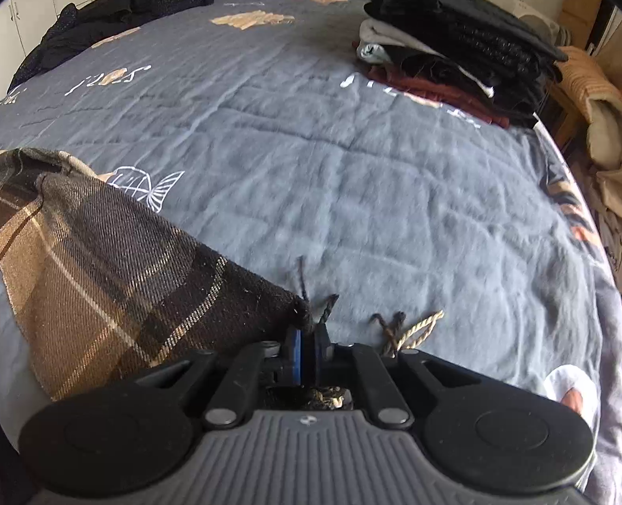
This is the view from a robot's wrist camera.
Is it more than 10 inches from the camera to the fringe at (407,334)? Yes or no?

No.

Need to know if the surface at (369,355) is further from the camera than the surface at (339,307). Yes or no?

No.

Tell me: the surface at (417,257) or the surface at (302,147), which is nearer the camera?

Measured from the camera, the closer of the surface at (417,257) and the surface at (302,147) is the surface at (417,257).

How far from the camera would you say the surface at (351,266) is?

The camera sees the surface at (351,266) at a depth of 7.5 inches.

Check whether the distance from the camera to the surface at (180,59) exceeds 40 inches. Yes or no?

No.

